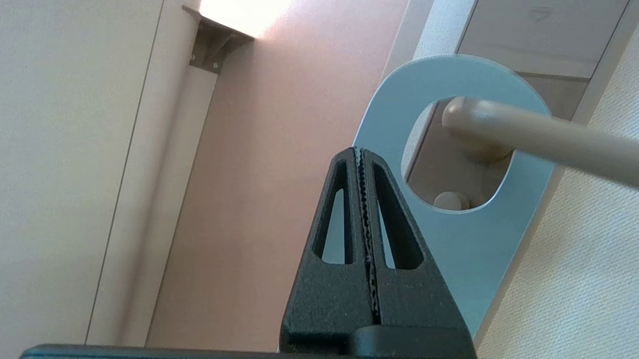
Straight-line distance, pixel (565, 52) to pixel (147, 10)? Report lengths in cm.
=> 36.8
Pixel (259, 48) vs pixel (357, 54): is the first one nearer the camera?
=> No
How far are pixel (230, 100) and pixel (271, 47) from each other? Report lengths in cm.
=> 9.6
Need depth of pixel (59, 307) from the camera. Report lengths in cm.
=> 43.3
